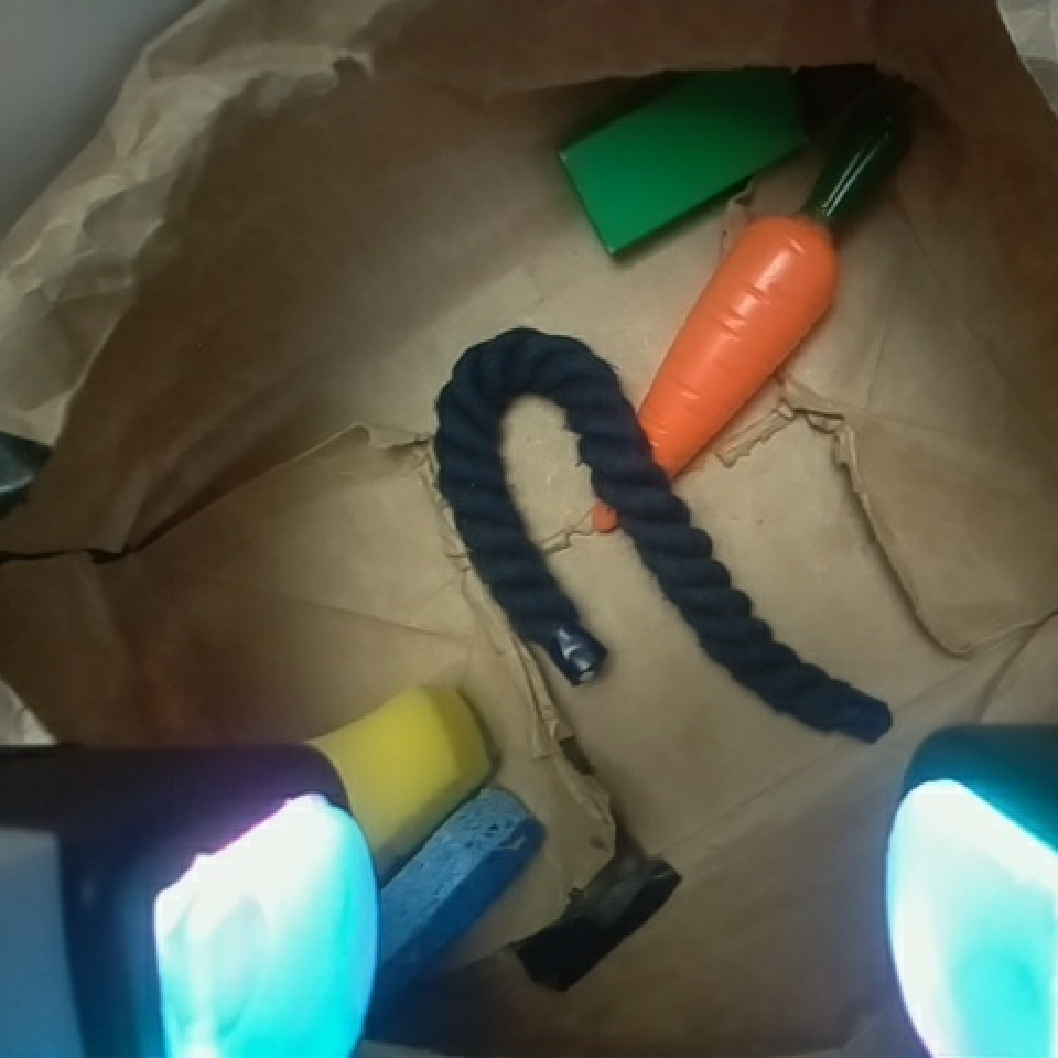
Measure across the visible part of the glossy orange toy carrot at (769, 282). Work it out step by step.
Real size: about 3.0 cm
Edges: (725, 254), (822, 315)
Size in the image = sqrt((822 - 725)^2 + (315 - 254)^2) = 115 px
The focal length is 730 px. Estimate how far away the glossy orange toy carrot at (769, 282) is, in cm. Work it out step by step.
Distance = focal length * real size / size in the image = 730 * 3.0 / 115 = 19.0 cm
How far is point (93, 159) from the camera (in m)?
0.11
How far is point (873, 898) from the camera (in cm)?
20.3
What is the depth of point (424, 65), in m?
0.14
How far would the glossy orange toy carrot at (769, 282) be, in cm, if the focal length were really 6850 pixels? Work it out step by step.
Distance = focal length * real size / size in the image = 6850 * 3.0 / 115 = 178.7 cm
